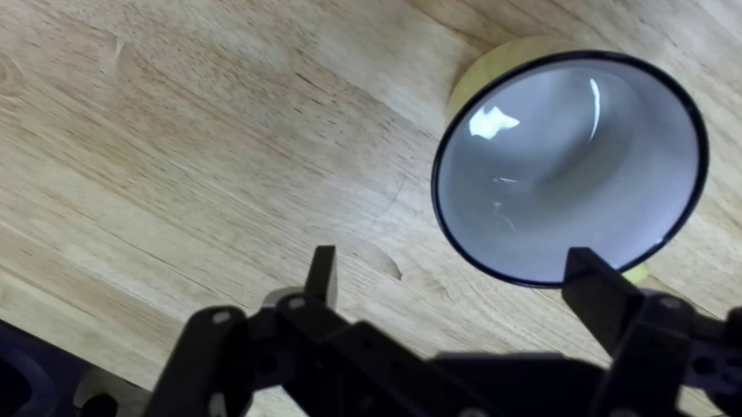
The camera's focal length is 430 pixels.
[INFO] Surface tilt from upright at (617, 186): 3 deg
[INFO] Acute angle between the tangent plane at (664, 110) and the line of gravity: 10 deg
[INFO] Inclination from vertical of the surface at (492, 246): 3 deg
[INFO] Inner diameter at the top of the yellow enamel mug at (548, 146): 8.8 cm
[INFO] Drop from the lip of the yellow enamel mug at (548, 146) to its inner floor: 8.1 cm
